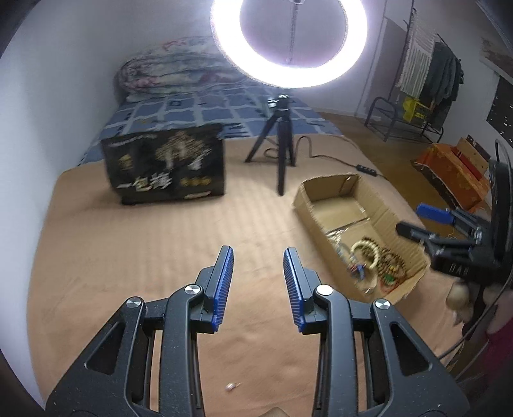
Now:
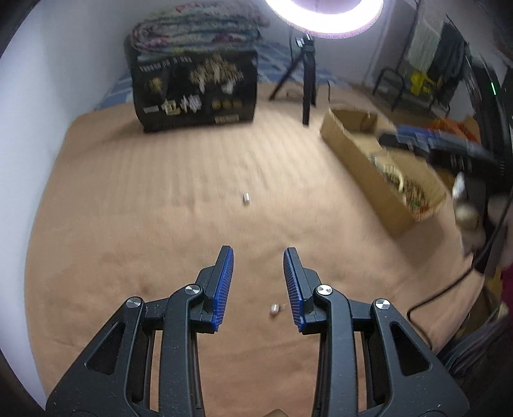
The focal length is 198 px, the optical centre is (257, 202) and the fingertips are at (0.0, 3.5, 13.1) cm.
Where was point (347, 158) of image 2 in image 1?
[316, 238]
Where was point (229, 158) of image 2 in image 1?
[196, 243]
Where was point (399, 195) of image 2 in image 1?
[367, 280]
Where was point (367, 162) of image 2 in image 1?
[332, 250]
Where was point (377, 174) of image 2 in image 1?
[342, 264]
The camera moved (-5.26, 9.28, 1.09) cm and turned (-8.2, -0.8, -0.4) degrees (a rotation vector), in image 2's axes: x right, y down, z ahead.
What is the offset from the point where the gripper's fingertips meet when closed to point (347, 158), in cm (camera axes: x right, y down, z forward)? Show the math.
In image 1: (316, 238)
Lens distortion: too large to triangulate
Estimated depth ≈ 31.4 cm
Right of the camera ≈ 15.7 cm
Down from the camera ≈ -7.7 cm
Offset = (right, down, depth) - fingertips = (15.7, -7.7, 31.4) - (0.0, 3.5, 13.1) = (15.7, -11.2, 18.3) cm
Between the fingers? no
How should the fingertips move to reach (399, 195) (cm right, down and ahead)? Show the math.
In image 1: (367, 280)
Lens distortion: too large to triangulate
Estimated depth ≈ 22.1 cm
Right of the camera ≈ 19.5 cm
Down from the camera ≈ -1.1 cm
Offset = (right, down, depth) - fingertips = (19.5, -1.1, 22.1) - (0.0, 3.5, 13.1) = (19.5, -4.6, 9.0) cm
Between the fingers? no
